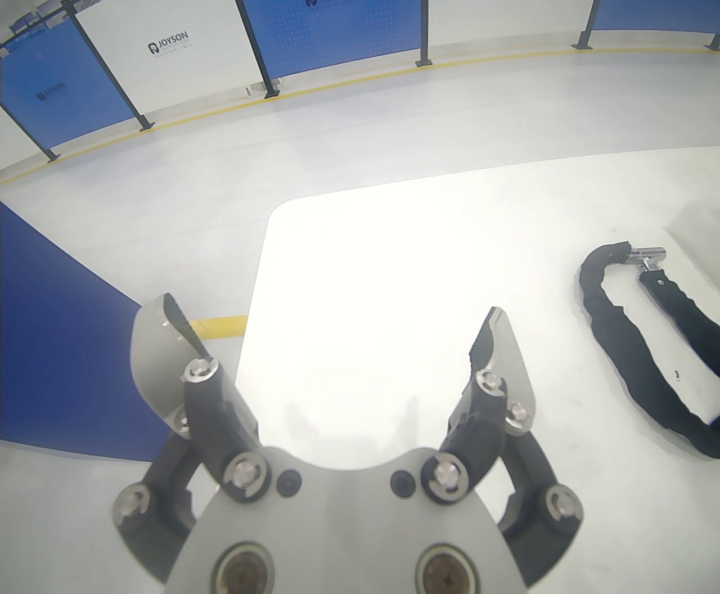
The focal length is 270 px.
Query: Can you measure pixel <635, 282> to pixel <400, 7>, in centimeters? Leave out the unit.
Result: 308
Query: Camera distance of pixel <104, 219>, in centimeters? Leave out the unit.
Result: 188
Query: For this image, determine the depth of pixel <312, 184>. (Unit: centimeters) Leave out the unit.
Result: 168
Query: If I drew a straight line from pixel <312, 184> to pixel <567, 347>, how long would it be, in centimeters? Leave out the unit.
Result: 165
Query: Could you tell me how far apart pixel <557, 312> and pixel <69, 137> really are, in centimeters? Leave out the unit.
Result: 441
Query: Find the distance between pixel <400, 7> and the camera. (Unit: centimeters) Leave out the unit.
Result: 213
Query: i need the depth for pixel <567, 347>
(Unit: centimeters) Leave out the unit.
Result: 28
